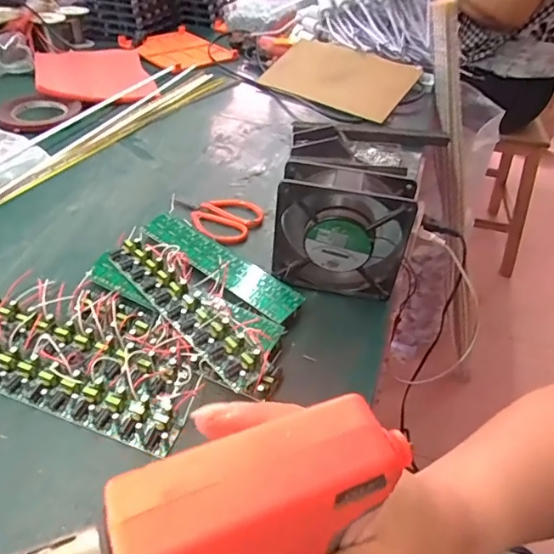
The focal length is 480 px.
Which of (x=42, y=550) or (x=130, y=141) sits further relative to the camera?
(x=130, y=141)

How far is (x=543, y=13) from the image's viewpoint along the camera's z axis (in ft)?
3.613

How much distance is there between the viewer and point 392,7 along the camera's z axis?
0.920 metres

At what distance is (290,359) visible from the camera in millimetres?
421

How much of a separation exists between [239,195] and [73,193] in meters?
0.205

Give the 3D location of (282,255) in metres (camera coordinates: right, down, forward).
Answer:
(0.005, -0.021, 0.471)

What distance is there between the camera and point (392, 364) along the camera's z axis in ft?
4.416

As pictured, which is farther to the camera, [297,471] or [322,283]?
[322,283]

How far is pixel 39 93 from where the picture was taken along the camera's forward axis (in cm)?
75.6

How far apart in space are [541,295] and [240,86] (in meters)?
1.263

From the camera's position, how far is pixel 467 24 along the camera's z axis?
117.7cm

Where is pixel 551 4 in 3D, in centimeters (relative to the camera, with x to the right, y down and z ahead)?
(61.9, -61.5, 108.7)

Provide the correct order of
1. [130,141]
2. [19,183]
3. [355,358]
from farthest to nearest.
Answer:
[130,141]
[19,183]
[355,358]

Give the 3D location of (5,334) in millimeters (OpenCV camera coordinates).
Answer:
(-232, 49, 411)

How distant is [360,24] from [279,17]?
0.761 ft

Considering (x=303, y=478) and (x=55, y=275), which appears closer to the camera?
(x=303, y=478)

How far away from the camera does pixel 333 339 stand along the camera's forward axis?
1.445 ft

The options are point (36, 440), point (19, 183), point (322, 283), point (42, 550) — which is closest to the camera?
point (42, 550)

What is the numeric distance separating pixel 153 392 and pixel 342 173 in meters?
0.245

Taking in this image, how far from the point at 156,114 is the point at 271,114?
7.21 inches

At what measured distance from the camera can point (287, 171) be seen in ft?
1.447

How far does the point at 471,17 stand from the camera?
115.0 cm

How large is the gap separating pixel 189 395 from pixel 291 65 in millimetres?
718
